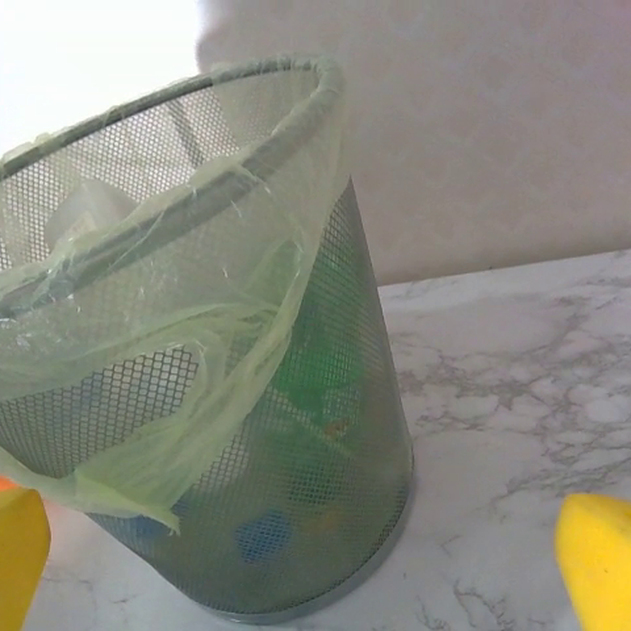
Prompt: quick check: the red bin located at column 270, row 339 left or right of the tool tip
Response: I'd need a view that shows the red bin, and this one doesn't.

